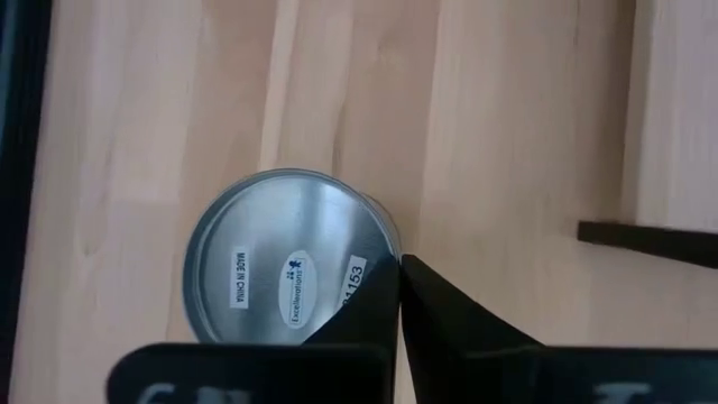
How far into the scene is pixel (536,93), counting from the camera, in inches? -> around 7.7 in
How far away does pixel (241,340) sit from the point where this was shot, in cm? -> around 11.5 cm
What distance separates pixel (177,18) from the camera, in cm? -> around 22.0 cm
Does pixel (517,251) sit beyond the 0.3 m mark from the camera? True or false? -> false
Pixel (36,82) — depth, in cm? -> around 22.4 cm
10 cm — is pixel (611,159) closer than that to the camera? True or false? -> false
